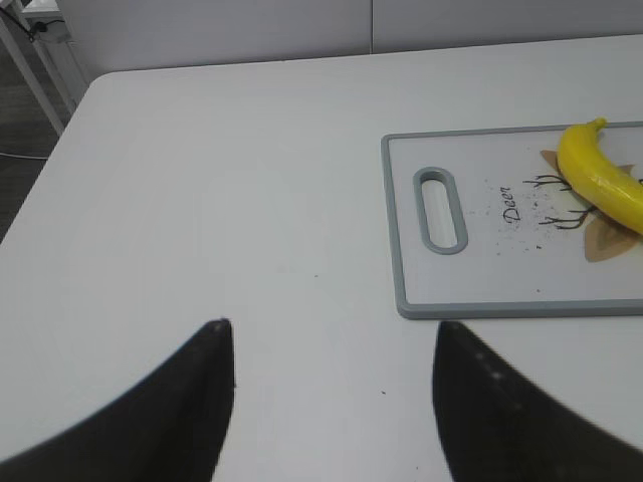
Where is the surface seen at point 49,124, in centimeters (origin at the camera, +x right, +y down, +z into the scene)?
(-90.3, -33.5, 163.5)

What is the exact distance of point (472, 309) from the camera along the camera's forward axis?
38.7 cm

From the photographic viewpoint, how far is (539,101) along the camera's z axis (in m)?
0.569

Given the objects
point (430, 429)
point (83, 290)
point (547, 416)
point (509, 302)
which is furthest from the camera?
point (83, 290)

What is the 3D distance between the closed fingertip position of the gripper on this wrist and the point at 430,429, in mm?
249

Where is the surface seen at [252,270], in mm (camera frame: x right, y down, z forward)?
(-63, 40, 435)

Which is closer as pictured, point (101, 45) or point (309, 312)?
point (309, 312)

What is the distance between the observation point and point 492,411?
8.4 centimetres

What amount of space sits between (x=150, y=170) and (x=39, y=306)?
0.180 metres

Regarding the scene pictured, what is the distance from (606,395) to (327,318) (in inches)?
8.02

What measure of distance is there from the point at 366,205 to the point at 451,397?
0.378m

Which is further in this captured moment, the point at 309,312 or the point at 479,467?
the point at 309,312

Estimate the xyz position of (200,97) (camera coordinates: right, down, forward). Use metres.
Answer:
(-0.157, -0.162, 0.627)

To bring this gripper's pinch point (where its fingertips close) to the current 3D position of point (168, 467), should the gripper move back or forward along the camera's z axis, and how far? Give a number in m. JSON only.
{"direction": "back", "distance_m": 0.041}

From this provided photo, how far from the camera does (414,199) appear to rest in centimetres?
47.5

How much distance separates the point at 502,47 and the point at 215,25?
377 mm

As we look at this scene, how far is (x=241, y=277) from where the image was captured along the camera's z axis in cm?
43.1

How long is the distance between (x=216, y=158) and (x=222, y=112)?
0.085 meters

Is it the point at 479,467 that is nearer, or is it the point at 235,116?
the point at 479,467

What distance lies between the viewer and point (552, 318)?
0.386 meters

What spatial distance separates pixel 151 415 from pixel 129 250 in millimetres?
414

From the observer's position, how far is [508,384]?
0.088 metres

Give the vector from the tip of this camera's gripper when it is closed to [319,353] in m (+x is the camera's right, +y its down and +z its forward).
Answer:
(-0.006, 0.066, 0.258)

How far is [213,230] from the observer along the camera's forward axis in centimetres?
47.2

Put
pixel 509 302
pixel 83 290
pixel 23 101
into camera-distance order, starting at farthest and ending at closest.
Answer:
1. pixel 23 101
2. pixel 83 290
3. pixel 509 302

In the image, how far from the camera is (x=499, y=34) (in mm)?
659

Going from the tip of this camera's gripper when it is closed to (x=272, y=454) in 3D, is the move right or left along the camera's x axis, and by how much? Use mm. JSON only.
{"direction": "left", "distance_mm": 37}
